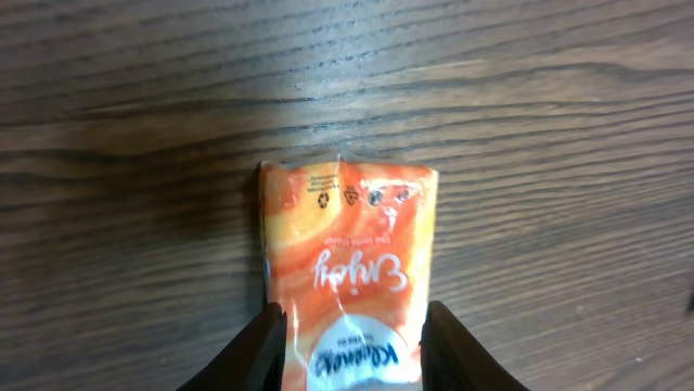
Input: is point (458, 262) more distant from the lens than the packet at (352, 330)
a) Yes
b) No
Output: a
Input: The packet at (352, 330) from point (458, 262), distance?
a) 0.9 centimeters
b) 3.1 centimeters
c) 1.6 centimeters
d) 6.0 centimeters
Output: d
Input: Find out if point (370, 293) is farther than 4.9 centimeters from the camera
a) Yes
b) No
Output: a
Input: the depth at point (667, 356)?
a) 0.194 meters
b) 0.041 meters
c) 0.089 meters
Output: a
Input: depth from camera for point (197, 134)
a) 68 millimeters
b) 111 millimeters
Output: b
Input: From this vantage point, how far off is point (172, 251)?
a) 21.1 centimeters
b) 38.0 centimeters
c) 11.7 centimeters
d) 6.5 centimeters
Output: c
